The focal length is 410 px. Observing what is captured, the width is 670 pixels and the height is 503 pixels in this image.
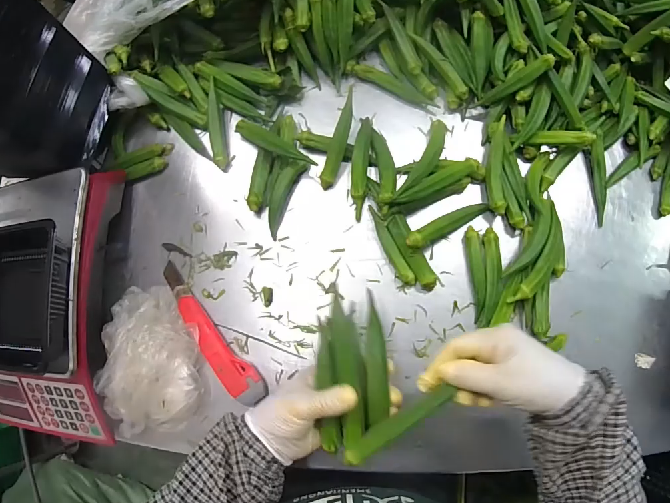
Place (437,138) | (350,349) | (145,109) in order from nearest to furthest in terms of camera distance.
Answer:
1. (350,349)
2. (437,138)
3. (145,109)

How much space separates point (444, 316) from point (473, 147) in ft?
0.701

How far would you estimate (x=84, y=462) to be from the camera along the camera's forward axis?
1.247 meters

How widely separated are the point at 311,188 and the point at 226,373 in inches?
8.94

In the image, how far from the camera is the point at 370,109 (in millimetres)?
488

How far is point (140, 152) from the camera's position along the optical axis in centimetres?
47.9

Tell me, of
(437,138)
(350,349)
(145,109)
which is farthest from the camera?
(145,109)

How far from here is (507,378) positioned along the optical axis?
0.852ft

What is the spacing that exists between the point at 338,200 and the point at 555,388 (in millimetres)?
308

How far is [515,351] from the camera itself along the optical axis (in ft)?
0.871

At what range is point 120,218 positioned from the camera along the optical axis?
47.3 cm

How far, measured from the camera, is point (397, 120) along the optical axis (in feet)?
1.586

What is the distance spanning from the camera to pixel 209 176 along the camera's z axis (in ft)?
1.589

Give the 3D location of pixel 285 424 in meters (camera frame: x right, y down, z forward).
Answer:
(-0.043, 0.137, 0.307)

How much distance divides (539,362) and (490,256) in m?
0.183

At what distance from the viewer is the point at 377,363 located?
0.335 metres

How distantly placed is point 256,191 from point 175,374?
0.715 feet

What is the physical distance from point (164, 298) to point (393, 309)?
10.31 inches

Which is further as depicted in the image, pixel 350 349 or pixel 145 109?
pixel 145 109

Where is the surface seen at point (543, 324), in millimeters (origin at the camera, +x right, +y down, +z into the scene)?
(226, 77, 399)

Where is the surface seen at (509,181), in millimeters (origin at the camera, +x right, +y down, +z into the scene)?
(196, -85, 435)
